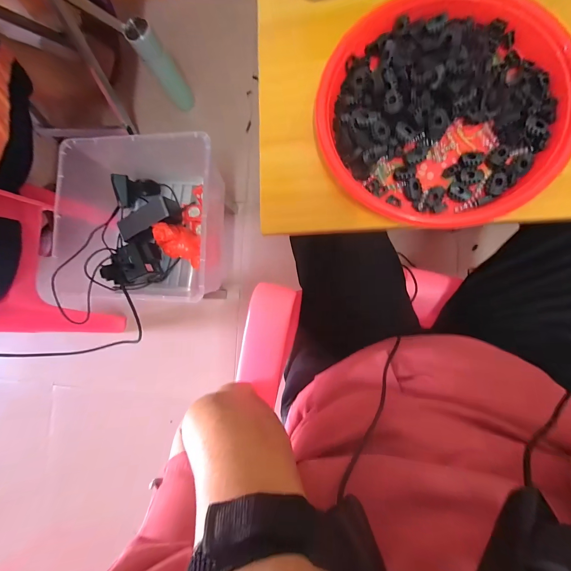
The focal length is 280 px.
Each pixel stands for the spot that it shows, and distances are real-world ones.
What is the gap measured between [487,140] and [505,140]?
1.5 centimetres

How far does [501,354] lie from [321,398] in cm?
20.3

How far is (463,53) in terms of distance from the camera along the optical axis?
0.277 m

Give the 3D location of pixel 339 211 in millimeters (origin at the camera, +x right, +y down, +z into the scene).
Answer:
(62, -86, 324)

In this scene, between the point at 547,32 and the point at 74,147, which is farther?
the point at 74,147

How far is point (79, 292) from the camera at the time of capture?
0.574 meters

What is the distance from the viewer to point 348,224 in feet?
1.073

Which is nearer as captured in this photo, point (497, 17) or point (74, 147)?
point (497, 17)

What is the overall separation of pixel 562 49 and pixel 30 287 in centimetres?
94.9

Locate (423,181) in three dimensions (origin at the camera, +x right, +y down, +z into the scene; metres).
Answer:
(0.144, -0.109, 0.294)

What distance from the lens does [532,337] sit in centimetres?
38.3

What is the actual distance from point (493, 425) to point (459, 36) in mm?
363

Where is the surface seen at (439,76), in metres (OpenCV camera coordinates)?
(0.150, -0.203, 0.273)

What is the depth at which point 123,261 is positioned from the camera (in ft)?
1.875

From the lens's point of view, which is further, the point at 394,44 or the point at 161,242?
the point at 161,242

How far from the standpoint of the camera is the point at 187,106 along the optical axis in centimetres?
89.8

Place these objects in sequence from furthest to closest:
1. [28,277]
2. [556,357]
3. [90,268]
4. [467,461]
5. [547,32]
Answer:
1. [28,277]
2. [90,268]
3. [556,357]
4. [547,32]
5. [467,461]

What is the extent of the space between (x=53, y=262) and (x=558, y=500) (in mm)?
738

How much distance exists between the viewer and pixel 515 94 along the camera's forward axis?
10.84 inches

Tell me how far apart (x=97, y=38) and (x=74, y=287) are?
2.867 feet

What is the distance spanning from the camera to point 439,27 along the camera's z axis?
284mm

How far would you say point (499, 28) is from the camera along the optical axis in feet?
0.932

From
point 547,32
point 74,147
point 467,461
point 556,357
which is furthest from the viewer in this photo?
point 74,147
